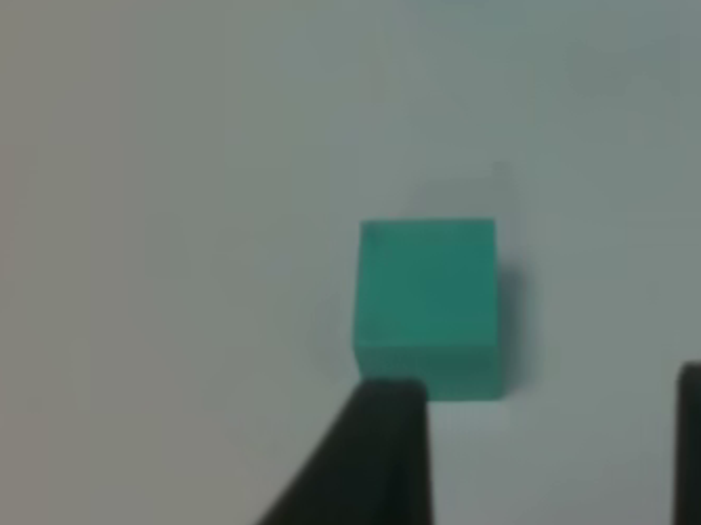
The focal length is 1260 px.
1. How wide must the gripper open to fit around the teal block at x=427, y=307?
Somewhere near 1.6 in.
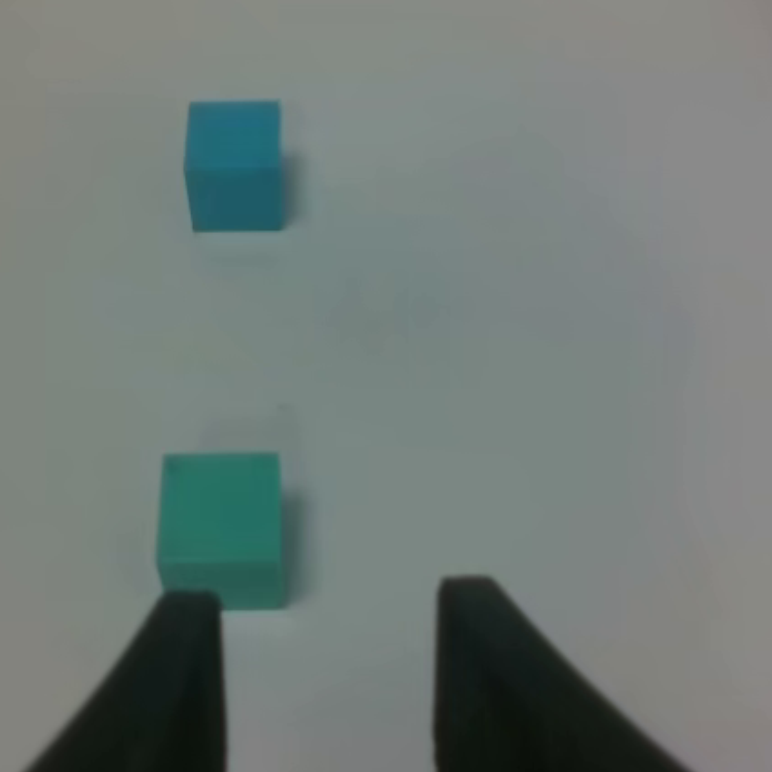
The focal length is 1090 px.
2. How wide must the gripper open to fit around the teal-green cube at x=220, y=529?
Somewhere near 1.6 in.
